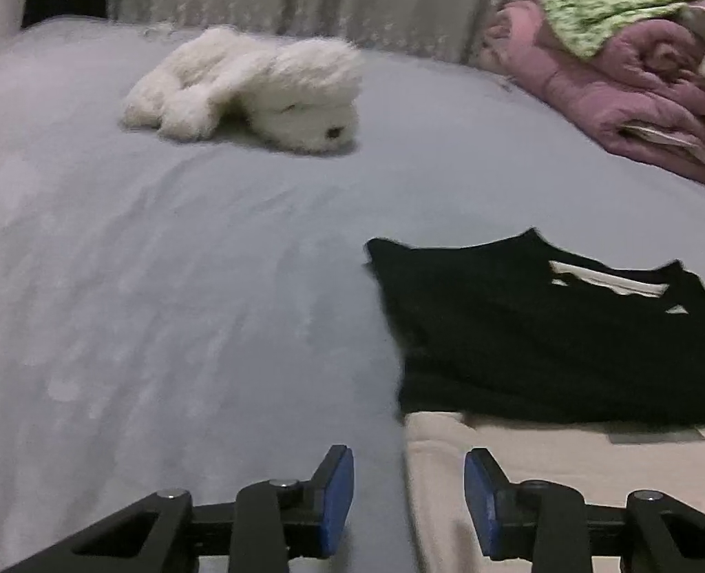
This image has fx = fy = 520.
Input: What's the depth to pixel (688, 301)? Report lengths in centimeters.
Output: It's roughly 36.4 cm from the lens.
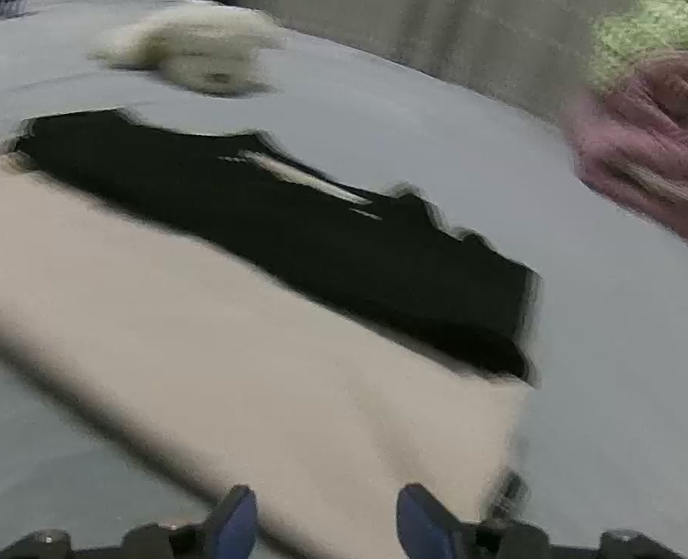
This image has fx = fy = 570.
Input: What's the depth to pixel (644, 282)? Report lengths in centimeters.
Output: It's roughly 55.3 cm from the lens.
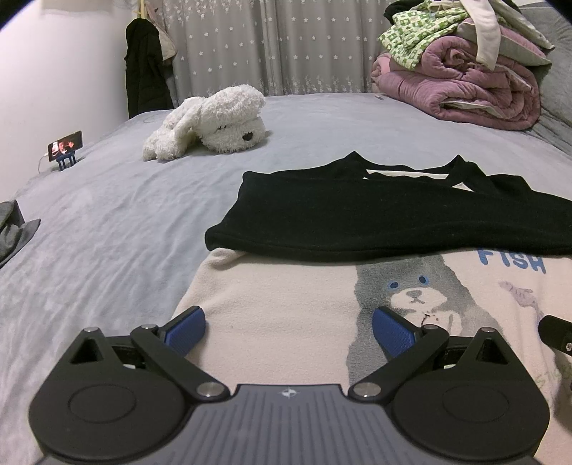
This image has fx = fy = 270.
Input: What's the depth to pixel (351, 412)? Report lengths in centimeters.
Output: It's roughly 5.1 cm from the lens.
